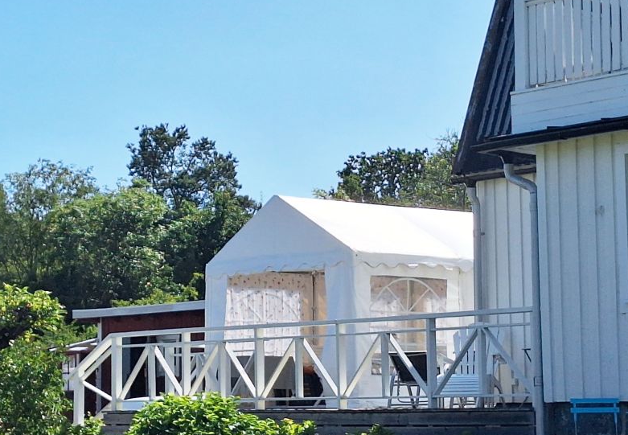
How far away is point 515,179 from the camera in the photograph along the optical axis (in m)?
13.4

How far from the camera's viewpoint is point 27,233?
5685 centimetres

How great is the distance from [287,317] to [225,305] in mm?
1776

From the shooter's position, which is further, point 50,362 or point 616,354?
point 50,362

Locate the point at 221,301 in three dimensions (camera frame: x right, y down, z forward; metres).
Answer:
(-1.40, 1.27, 19.72)

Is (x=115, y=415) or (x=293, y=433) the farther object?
(x=115, y=415)

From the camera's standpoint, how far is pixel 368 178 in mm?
60179

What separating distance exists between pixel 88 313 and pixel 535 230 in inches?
540

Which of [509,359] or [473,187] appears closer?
[509,359]

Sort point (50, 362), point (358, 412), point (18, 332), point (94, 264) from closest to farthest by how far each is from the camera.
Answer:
point (18, 332) < point (358, 412) < point (50, 362) < point (94, 264)

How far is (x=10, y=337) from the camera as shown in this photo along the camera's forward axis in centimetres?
1198

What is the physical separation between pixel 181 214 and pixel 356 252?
118ft

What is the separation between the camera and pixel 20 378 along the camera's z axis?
1845 centimetres

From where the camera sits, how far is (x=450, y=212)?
74.2 ft

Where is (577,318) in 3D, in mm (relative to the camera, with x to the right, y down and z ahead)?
(2483, 946, 12363)

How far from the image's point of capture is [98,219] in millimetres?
50306

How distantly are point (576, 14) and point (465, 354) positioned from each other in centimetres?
476

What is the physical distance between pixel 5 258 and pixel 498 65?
44.7 metres

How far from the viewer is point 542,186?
41.7ft

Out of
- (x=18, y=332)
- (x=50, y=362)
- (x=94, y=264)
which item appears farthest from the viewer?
(x=94, y=264)

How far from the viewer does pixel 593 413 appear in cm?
1222

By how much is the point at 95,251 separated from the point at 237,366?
3420 centimetres

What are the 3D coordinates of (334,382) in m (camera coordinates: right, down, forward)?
(0.25, 2.06, 16.35)
